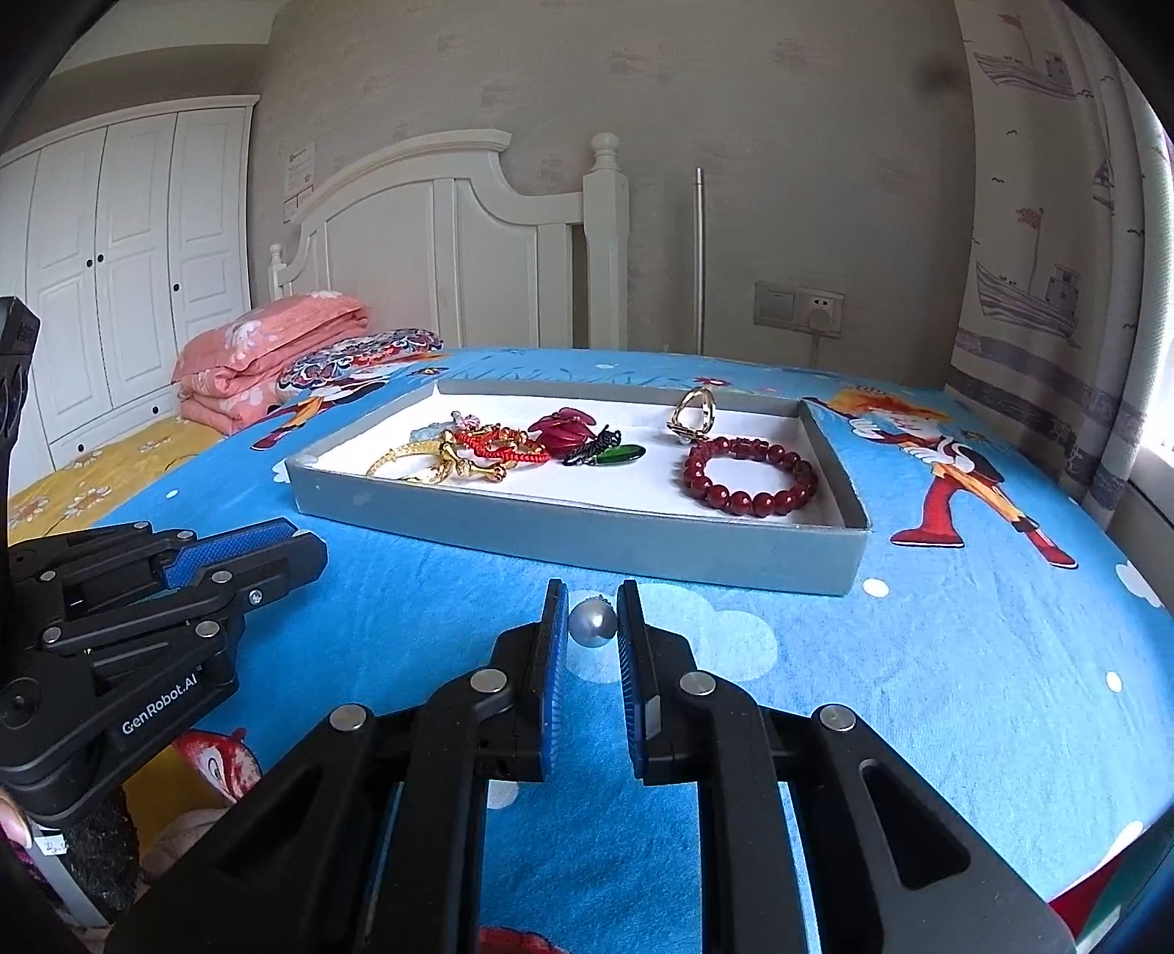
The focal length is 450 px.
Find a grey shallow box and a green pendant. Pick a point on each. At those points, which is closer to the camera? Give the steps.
Grey shallow box: at (703, 548), depth ~ 16.6 cm
Green pendant: at (629, 452), depth ~ 26.7 cm
Compare the depths: 16.6 < 26.7
Closer: grey shallow box
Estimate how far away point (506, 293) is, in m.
0.965
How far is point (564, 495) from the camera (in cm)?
23.8
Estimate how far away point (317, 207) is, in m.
1.126
